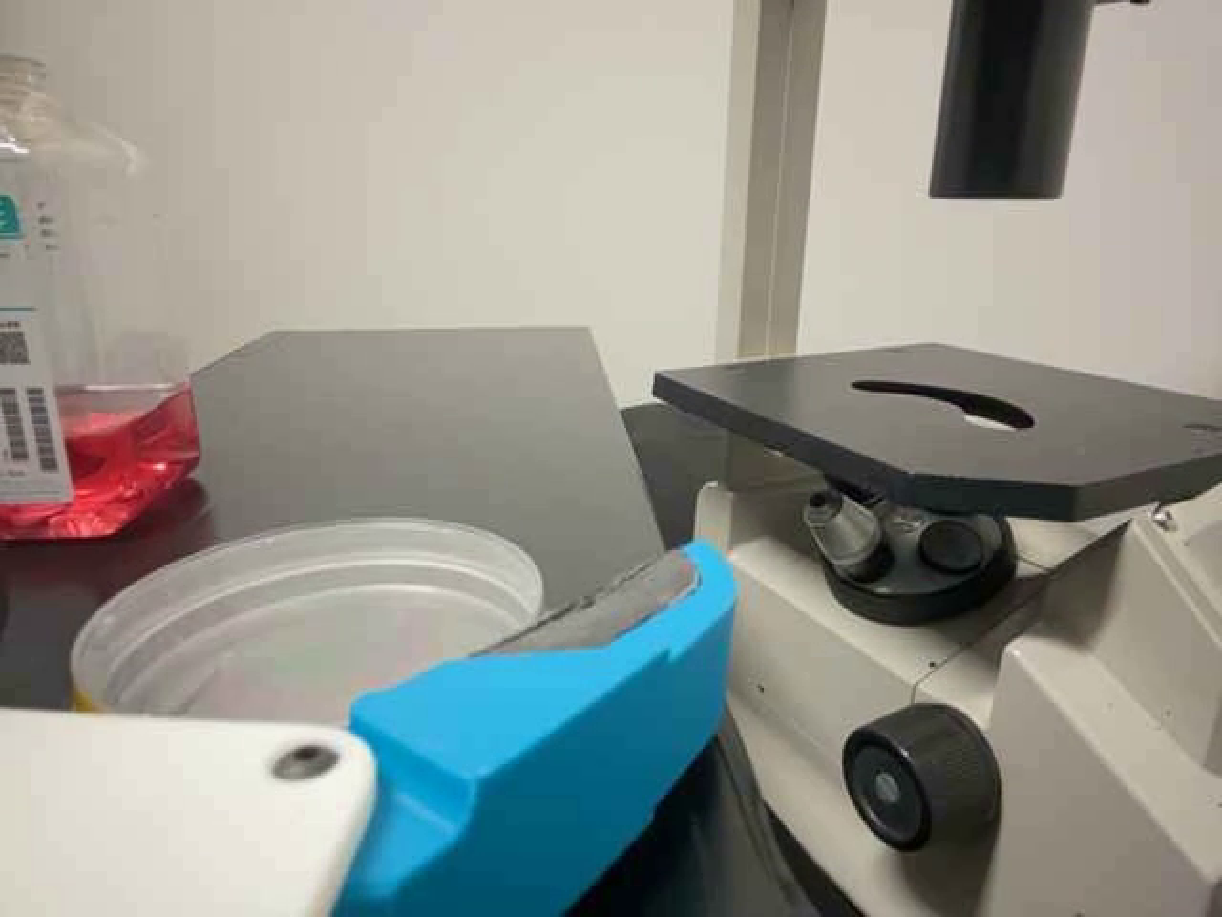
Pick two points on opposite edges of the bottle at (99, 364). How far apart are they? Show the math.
True size ≈ 13.1 cm
Edges: (99, 128), (99, 535)
Apparent size = 535 - 128 = 407 px
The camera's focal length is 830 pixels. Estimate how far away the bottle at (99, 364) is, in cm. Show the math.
Depth = focal length · true size / apparent size = 830 · 13.1 / 407 = 26.7 cm
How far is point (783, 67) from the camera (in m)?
0.41
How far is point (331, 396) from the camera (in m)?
0.45
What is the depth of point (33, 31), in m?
0.84
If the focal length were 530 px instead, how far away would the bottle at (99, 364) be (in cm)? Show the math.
Depth = focal length · true size / apparent size = 530 · 13.1 / 407 = 17.1 cm
